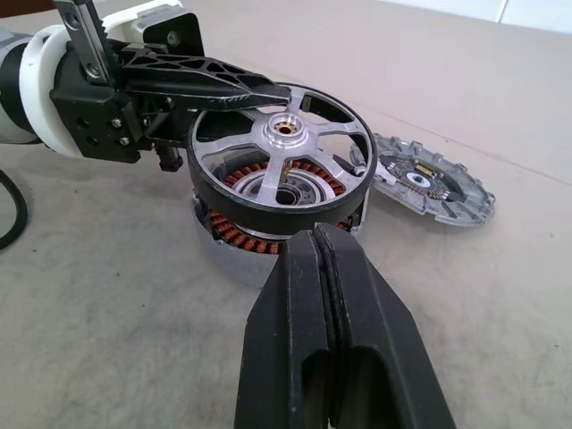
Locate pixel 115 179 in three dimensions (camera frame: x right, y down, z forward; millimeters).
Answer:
(-115, -24, 243)

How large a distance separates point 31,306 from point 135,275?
0.050 metres

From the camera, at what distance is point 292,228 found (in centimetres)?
13.1

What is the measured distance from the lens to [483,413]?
0.130 m

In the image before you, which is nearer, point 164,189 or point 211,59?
point 211,59

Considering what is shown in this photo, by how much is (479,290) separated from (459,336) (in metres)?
0.029

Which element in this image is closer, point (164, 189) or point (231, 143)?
point (231, 143)

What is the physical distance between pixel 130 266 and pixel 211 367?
0.074 metres

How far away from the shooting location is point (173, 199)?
0.735ft

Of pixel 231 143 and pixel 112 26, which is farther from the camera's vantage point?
pixel 112 26

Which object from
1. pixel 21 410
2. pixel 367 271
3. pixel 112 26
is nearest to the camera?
pixel 367 271

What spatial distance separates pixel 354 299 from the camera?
64 millimetres

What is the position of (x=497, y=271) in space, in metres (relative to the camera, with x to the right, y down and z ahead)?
(0.106, 0.028, 0.174)

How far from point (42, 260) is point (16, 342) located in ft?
0.163

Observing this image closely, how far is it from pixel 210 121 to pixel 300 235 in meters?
0.095

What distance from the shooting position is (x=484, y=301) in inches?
6.39

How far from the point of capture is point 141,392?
0.140 m

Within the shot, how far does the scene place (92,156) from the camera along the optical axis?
179mm

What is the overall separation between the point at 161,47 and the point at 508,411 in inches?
8.60

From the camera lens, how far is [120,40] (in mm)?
190

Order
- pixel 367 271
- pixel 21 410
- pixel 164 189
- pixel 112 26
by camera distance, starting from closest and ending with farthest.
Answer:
pixel 367 271 < pixel 21 410 < pixel 112 26 < pixel 164 189

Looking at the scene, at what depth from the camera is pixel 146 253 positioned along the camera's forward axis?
0.193 metres

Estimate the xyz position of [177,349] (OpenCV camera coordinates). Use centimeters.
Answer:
(-4.5, 5.9, 15.2)
